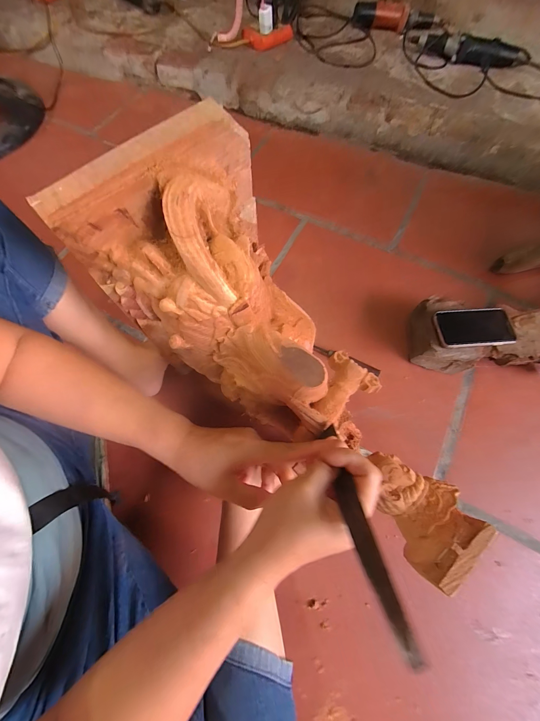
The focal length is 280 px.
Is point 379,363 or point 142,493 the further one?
point 379,363

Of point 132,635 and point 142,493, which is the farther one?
point 142,493

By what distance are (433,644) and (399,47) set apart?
1618 mm

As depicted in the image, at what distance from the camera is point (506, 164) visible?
0.781 m

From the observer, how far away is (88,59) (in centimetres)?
97.7

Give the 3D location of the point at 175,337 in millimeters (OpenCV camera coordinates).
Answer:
(-112, -27, 335)

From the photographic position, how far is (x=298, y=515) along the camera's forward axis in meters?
0.204

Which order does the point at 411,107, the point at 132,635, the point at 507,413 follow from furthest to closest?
the point at 411,107
the point at 507,413
the point at 132,635

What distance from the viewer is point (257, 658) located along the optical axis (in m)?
0.299

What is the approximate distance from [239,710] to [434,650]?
34.5 cm

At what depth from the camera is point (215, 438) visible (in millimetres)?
273

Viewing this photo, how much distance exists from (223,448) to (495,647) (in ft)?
1.854

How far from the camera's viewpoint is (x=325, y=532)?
0.199m

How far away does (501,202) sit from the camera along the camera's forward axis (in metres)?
0.750

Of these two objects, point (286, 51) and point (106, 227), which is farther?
point (286, 51)

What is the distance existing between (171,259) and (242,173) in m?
0.139

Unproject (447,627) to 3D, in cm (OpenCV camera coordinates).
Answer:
(28.1, 42.4, 44.7)

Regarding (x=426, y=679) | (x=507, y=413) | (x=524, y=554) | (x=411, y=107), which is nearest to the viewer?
(x=426, y=679)

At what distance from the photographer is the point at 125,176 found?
0.834ft

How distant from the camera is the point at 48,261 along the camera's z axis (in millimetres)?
367

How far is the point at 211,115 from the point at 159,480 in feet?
1.859

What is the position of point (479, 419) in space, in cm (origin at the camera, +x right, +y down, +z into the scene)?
(43.1, 12.0, 57.9)

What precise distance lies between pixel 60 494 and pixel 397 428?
55.1 cm
